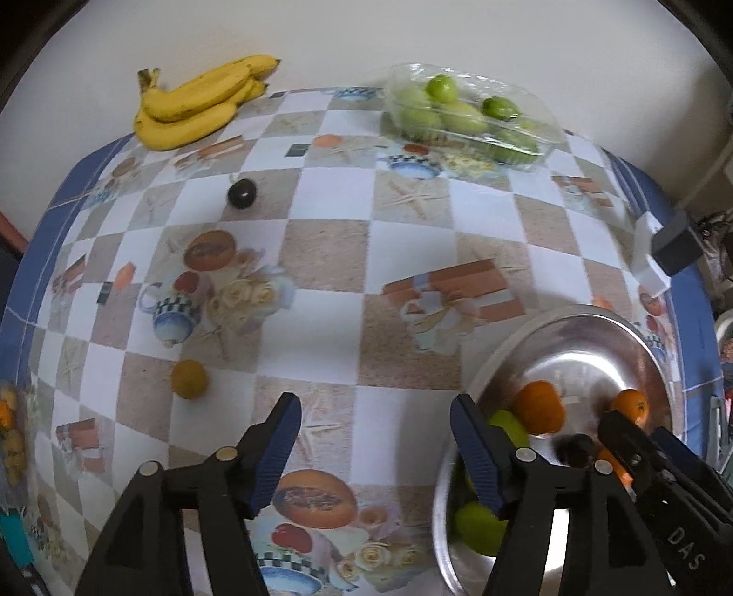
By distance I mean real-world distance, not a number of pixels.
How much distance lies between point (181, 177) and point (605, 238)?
474 mm

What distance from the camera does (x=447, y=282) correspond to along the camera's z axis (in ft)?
0.653

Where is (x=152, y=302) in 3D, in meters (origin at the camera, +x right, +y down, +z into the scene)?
(-0.182, 0.000, 0.194)

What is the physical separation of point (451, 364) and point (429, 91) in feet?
1.000

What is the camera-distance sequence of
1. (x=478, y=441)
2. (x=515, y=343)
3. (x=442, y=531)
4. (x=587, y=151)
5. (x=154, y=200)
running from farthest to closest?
(x=587, y=151) → (x=154, y=200) → (x=515, y=343) → (x=442, y=531) → (x=478, y=441)

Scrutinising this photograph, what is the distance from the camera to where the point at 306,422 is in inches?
6.38

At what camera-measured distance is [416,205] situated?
0.227 m

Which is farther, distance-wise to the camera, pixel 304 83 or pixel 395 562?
pixel 304 83

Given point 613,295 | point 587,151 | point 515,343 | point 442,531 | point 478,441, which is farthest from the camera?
point 587,151

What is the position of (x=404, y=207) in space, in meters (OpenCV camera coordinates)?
(0.031, -0.075, 0.226)

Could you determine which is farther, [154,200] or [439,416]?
[154,200]

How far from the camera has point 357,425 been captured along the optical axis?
16.1cm

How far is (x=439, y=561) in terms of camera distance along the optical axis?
99 millimetres

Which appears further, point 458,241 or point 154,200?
point 154,200

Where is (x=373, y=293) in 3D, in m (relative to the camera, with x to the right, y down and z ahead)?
(0.005, -0.003, 0.195)

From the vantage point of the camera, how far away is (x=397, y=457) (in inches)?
6.03

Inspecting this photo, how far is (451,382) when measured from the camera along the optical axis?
171 mm

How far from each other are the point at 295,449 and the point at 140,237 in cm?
25.4

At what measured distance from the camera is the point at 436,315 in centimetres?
18.9

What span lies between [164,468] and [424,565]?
7.62 inches

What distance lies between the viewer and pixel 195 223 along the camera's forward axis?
225 mm

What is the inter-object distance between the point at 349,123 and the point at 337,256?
0.609ft

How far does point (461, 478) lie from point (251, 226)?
237 mm
